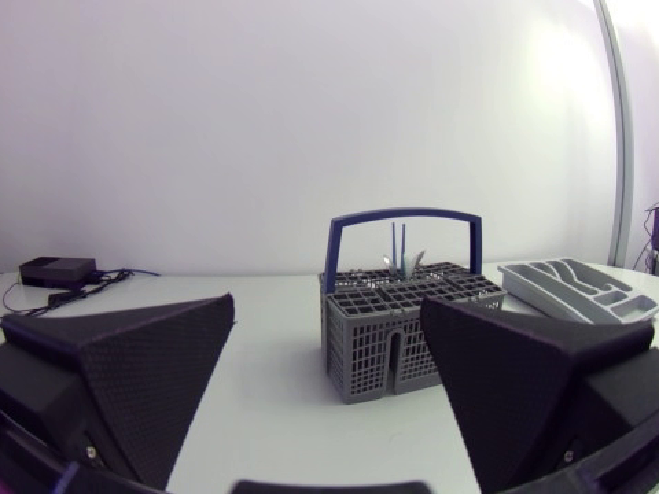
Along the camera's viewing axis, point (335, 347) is 34.3 centimeters out.
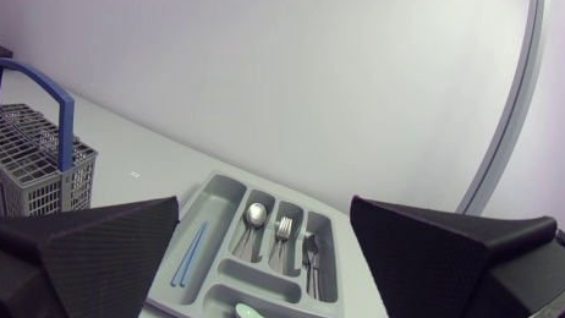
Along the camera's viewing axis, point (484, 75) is 71.0 centimeters out.
